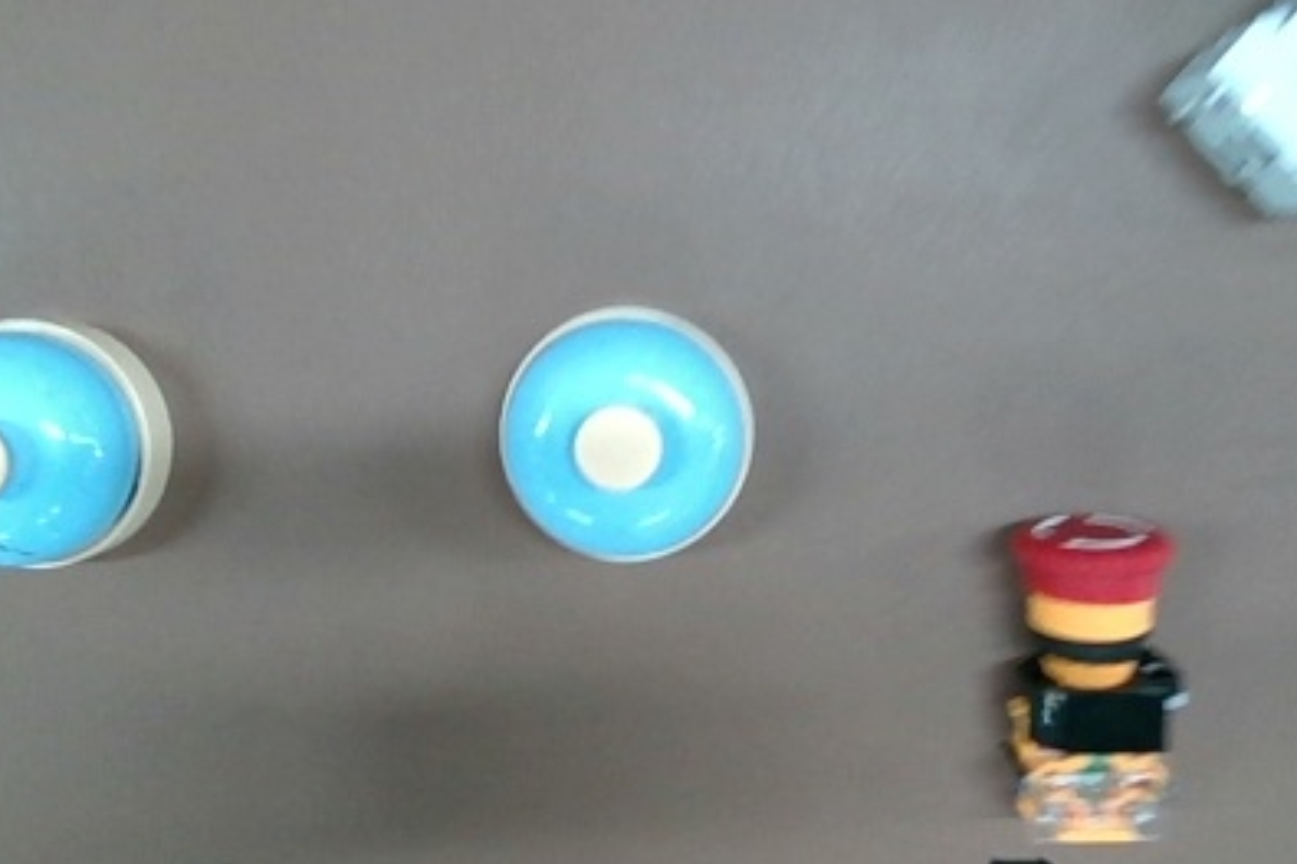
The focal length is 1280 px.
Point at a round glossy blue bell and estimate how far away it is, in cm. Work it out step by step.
Pixel: (628, 422)
Edge pixels: (625, 307), (625, 560)
Apparent size = 560 - 307 = 253 px
True size: about 6.1 cm
Distance = focal length * true size / apparent size = 1280 * 6.1 / 253 = 30.9 cm
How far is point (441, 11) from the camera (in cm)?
32.0
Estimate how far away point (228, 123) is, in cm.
32.4
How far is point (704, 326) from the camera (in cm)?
32.8
